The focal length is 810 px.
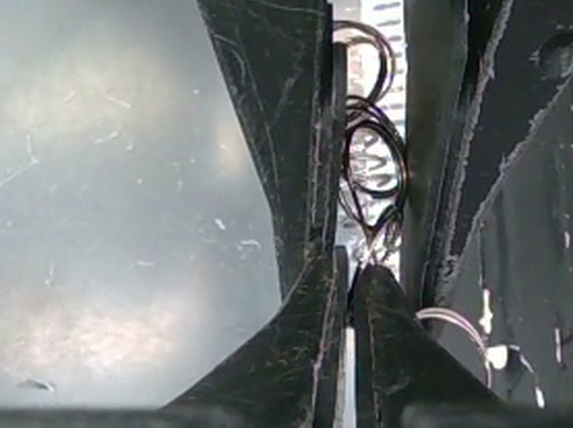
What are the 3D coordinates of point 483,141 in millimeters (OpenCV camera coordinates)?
(32, -12, 129)

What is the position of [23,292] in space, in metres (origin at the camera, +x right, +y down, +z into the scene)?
(-0.183, 0.055, 0.590)

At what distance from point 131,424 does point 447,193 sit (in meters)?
0.109

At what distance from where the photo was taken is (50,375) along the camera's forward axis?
0.574 meters

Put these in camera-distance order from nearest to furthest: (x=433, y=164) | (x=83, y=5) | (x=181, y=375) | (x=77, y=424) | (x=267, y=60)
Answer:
1. (x=77, y=424)
2. (x=267, y=60)
3. (x=433, y=164)
4. (x=181, y=375)
5. (x=83, y=5)

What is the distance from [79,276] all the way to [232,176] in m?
0.131

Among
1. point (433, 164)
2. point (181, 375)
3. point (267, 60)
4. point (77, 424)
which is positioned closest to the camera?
point (77, 424)

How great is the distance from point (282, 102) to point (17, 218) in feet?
1.687

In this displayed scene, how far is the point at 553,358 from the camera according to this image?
0.445 metres

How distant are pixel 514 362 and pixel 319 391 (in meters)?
0.391

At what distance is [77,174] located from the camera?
0.584 meters

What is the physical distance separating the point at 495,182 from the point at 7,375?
520 mm

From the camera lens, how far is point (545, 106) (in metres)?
0.124

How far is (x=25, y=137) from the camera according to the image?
0.605m

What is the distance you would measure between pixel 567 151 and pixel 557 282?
75 mm

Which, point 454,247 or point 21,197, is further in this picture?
point 21,197

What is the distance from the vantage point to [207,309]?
1.744ft

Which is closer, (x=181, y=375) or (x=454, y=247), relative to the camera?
(x=454, y=247)

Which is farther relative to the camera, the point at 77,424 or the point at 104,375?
the point at 104,375

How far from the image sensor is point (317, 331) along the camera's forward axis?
0.106 m

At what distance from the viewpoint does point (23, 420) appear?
36 mm

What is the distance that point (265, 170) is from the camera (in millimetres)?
135

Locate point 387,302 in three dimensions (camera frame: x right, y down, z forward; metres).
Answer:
(0.015, 0.013, 0.117)
